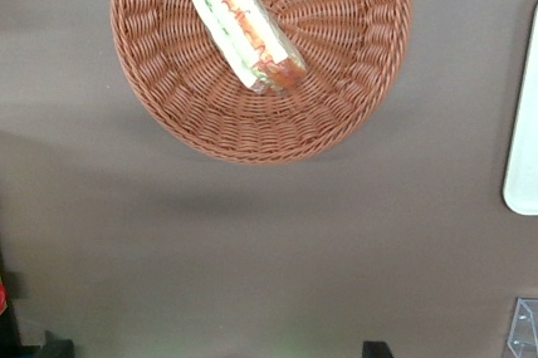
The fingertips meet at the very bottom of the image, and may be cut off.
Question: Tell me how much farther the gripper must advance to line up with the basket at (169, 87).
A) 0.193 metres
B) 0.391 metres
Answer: B

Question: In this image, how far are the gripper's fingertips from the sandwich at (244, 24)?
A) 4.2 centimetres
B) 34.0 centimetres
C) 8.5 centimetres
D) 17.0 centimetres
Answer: B

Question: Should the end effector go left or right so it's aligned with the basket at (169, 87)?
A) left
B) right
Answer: A

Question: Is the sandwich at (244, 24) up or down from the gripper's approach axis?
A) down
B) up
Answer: B

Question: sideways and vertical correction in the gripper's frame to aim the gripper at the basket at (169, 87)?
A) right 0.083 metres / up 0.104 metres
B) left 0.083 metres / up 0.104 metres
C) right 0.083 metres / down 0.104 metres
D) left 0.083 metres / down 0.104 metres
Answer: B

